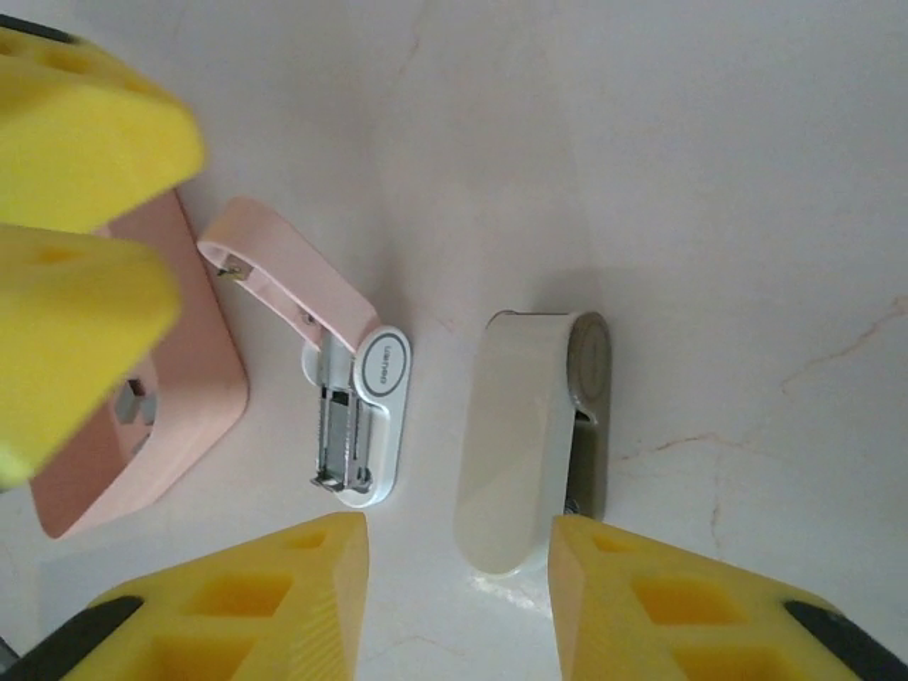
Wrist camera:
Does the end effector have to travel left to line up with the staples @ x=135, y=405?
yes
From fingertips to the pink stapler @ x=324, y=348, what's the distance? A rough figure will do. Reply in plain English.
My estimate: 4 inches.
Left or right: where is the shallow pink tray @ x=200, y=356 relative to the jaws? Reply in plain English.
Left.
Determine if the end effector, advanced 10 inches along its pointing direction, would still be short of the shallow pink tray @ x=200, y=356.
no
Find the depth of the staples @ x=135, y=405. A rough figure will do. Reply in plain English.
11 inches or so.
